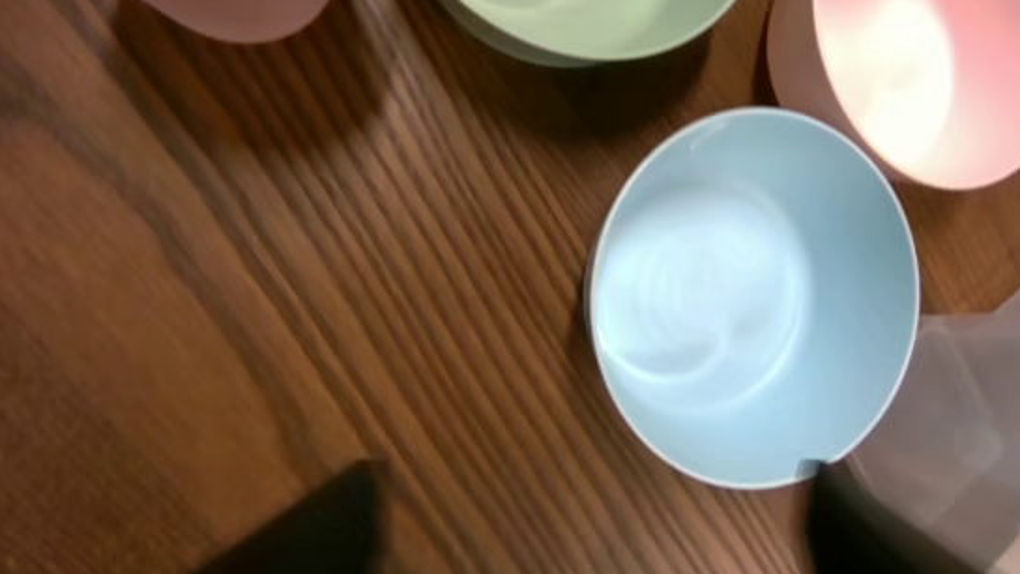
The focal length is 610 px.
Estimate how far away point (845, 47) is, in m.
0.252
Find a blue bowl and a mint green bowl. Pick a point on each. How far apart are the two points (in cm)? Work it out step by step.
Blue bowl: pixel (755, 275), depth ≈ 23.6 cm
Mint green bowl: pixel (571, 0), depth ≈ 21.6 cm
Offset in the image plane ≈ 12.1 cm
Depth offset = 23.6 − 21.6 = 2.0 cm
Distance = √(offset in the image plane² + depth offset²) = √(12.1² + 2.0²) = 12.3 cm
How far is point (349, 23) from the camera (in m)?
0.195
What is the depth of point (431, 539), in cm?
20.5
